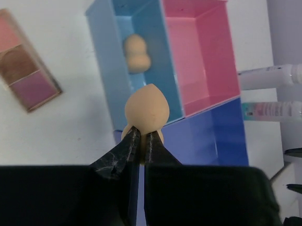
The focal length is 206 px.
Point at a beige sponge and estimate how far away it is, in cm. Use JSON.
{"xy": [146, 106], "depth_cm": 13.3}
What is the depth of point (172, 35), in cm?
36.1
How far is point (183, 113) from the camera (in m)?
0.280
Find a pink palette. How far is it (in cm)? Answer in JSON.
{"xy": [20, 59], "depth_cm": 22.3}
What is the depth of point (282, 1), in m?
0.596
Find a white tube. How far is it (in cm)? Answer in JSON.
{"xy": [275, 77], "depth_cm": 38.5}
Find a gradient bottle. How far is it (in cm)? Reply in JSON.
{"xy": [278, 110], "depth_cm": 42.7}
